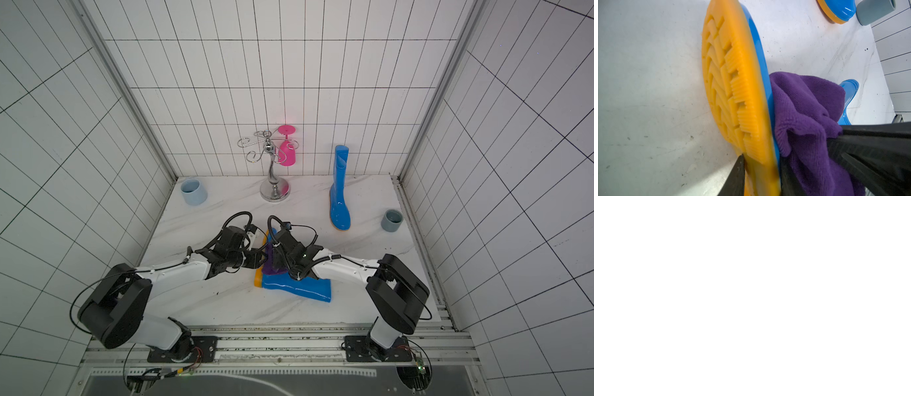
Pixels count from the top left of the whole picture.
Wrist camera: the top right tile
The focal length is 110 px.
(1) How much should the hand move in the plane normal to the approach direction to point right at the ridged orange sole @ 726,81?
Solution: That's 1.9 centimeters left and 6.6 centimeters up.
